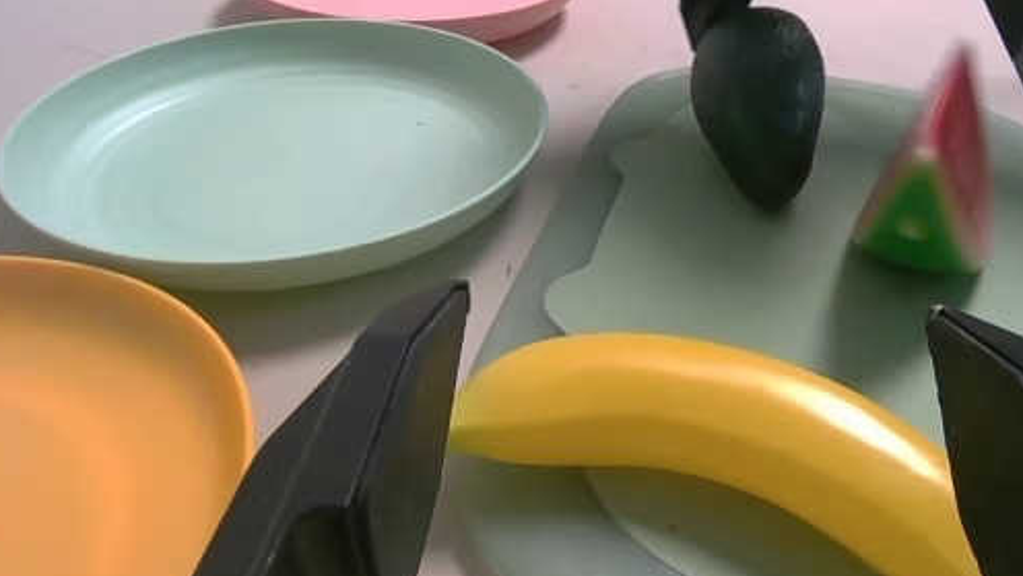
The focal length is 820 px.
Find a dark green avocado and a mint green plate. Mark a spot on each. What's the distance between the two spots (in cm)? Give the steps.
Dark green avocado: at (757, 71), depth ≈ 31.0 cm
Mint green plate: at (312, 151), depth ≈ 32.6 cm
Offset in the image plane ≈ 17.9 cm
Depth offset = 32.6 - 31.0 = 1.6 cm
Straight-line distance = √(offset in the image plane² + depth offset²) = √(17.9² + 1.6²) = 18.0 cm
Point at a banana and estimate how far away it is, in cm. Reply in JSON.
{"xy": [743, 420], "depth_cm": 18.6}
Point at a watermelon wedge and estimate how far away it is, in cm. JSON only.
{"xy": [927, 215], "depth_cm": 27.1}
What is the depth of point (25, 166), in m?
0.275
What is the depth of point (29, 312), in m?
0.230
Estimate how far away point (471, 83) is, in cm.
36.3
